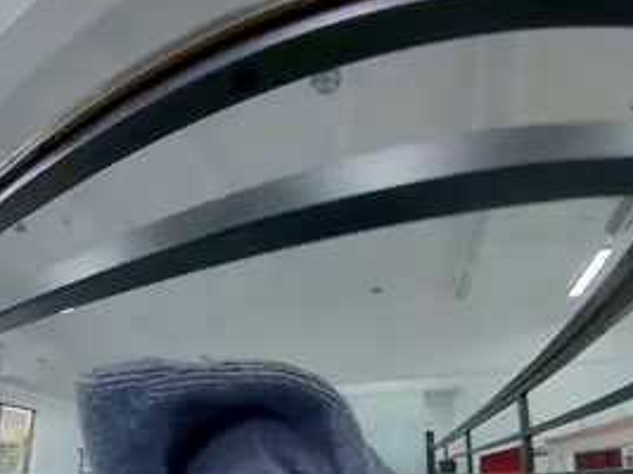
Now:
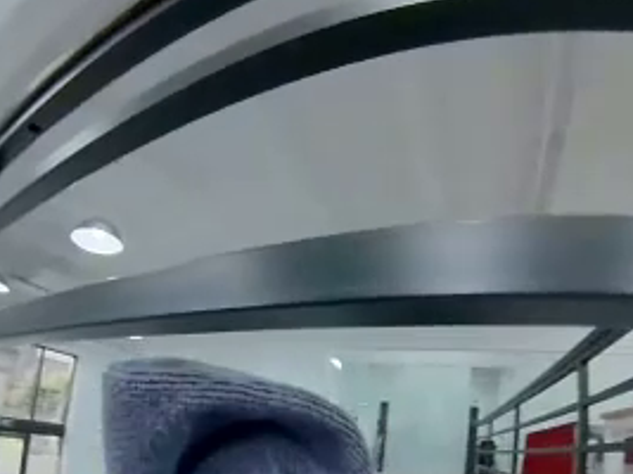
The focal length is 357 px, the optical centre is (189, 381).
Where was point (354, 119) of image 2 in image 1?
[292, 170]
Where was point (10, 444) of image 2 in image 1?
out of view
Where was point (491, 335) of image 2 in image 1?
[439, 360]
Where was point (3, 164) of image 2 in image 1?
out of view
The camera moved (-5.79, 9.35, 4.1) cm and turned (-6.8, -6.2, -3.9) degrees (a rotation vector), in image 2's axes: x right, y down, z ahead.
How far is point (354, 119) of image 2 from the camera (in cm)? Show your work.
Match in image 1: (292, 170)
Lens distortion: too large to triangulate
Estimated depth: about 297.9 cm
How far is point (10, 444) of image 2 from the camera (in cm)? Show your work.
Match in image 1: out of view, so can't triangulate
Estimated depth: about 746.2 cm
